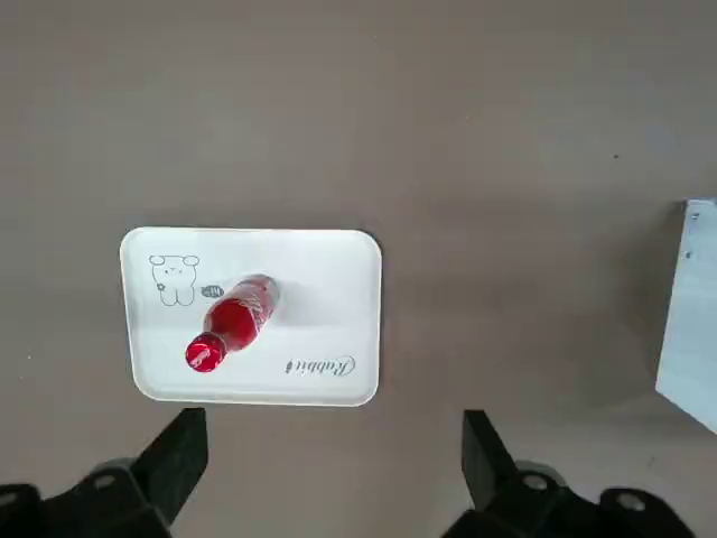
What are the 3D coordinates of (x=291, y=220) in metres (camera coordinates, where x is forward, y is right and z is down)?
(0.506, -0.080, -0.064)

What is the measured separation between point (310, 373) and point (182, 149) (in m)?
0.306

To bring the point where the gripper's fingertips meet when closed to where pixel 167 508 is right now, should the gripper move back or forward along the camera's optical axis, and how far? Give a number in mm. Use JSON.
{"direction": "back", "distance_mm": 42}

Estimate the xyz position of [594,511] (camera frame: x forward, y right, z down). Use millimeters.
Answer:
(93, 51, 51)

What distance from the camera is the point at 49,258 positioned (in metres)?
0.522

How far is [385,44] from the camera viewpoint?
462 mm

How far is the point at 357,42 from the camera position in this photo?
46.2 centimetres

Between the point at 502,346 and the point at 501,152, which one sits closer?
the point at 501,152

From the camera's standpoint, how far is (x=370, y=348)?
0.536 meters

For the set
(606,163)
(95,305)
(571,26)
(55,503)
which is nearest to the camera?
(55,503)

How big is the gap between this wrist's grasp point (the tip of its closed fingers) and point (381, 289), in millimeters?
369

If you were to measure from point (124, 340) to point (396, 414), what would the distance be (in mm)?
356

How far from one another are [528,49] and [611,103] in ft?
0.357

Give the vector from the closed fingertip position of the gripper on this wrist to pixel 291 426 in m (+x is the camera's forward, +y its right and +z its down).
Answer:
(0.409, -0.081, 0.146)

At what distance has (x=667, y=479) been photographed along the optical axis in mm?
570

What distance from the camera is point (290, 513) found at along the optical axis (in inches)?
23.45

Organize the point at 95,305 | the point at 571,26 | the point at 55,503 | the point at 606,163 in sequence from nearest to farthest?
the point at 55,503 < the point at 571,26 < the point at 606,163 < the point at 95,305

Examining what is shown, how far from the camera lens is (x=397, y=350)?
539 mm

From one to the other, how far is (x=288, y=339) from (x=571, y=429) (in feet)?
1.255

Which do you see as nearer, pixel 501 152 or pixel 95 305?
pixel 501 152

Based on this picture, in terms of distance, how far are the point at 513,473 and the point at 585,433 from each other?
1.794 ft

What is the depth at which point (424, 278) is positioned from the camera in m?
0.518

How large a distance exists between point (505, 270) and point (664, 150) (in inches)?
8.52

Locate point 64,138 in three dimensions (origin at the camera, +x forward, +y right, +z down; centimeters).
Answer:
(49.1, -33.7, -15.6)

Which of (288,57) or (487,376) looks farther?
(487,376)

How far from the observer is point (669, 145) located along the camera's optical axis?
0.478 m

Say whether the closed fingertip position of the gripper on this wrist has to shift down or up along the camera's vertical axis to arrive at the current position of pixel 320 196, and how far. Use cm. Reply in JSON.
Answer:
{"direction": "up", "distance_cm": 14.1}
